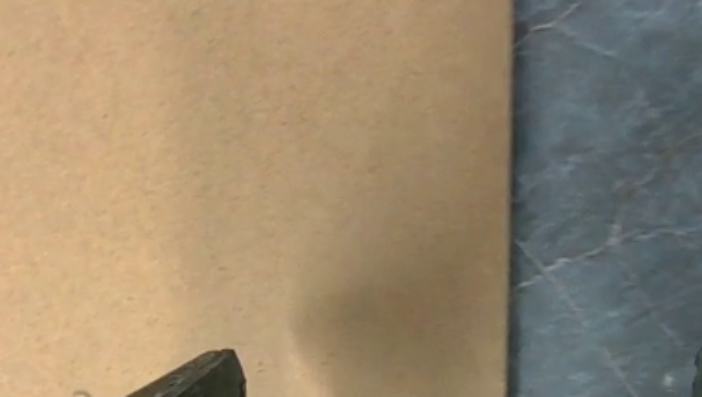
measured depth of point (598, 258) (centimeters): 15.2
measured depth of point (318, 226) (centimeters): 17.2
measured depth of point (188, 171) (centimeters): 18.1
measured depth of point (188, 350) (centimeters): 18.4
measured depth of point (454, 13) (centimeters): 15.9
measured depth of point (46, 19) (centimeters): 19.0
